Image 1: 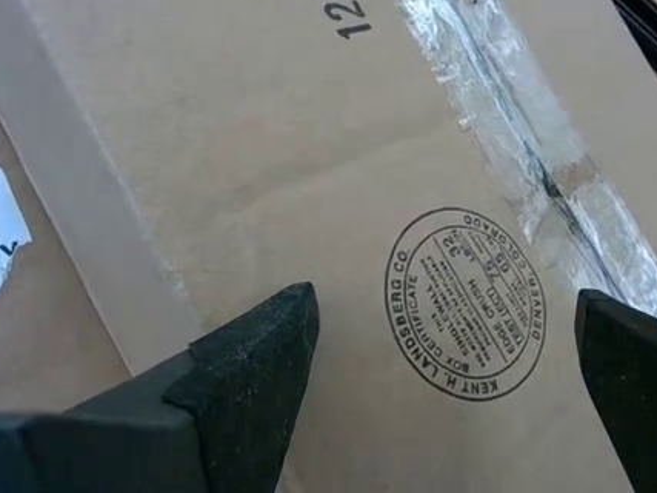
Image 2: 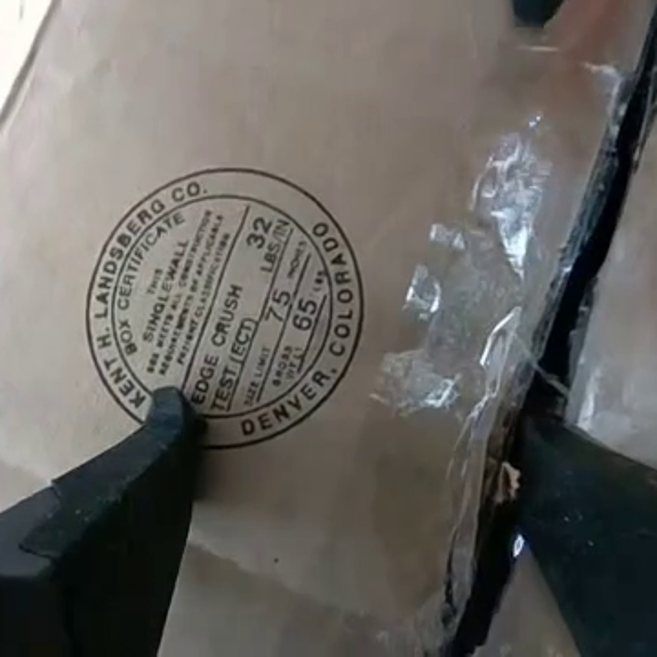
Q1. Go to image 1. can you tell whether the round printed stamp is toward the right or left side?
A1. right

